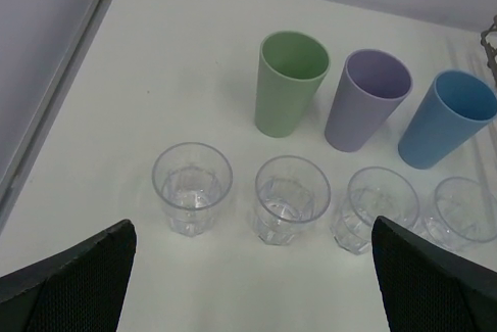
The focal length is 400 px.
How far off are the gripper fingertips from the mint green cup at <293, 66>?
~42.6 centimeters
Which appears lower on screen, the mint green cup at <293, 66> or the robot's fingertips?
the robot's fingertips
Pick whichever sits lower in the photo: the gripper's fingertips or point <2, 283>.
point <2, 283>
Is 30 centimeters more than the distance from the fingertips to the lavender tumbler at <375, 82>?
no
